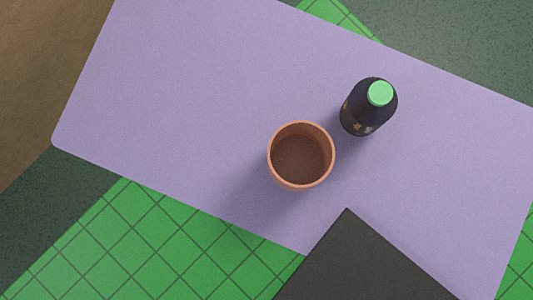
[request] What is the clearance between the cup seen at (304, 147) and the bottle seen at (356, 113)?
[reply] 0.042 m.
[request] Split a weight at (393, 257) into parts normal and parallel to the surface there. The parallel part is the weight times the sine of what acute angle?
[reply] 0 deg.
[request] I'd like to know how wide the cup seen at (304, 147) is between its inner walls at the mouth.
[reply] 0.081 m.
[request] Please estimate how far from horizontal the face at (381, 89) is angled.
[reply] 0 deg.
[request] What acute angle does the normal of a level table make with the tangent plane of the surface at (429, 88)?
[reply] 90 deg.
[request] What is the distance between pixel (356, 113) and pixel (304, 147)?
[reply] 0.146 m.
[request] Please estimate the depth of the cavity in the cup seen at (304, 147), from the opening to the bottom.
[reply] 0.126 m.
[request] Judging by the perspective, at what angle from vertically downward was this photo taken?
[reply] 6 deg.
